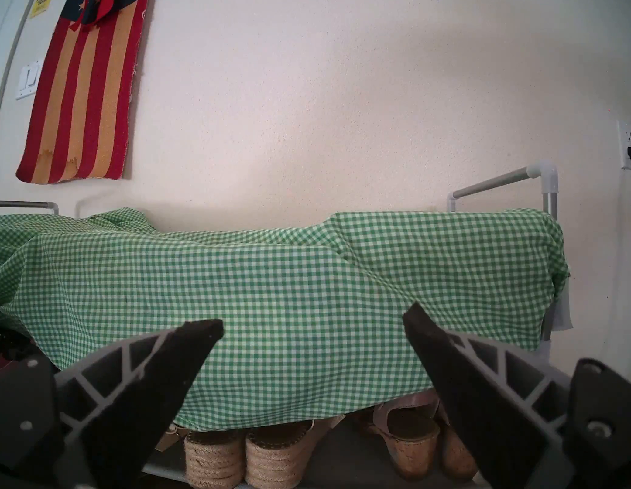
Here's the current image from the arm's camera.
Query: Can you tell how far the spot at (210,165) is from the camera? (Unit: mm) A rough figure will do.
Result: About 601 mm.
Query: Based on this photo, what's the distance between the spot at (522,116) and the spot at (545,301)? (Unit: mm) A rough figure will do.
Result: About 495 mm.
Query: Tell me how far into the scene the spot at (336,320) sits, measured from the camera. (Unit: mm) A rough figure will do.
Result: About 228 mm.
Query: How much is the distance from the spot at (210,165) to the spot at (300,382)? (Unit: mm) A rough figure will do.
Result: About 504 mm.
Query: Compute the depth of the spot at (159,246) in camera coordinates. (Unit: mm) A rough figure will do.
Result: About 248 mm.
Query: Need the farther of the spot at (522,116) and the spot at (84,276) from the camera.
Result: The spot at (522,116).
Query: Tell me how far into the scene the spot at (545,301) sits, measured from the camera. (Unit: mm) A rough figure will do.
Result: About 222 mm.
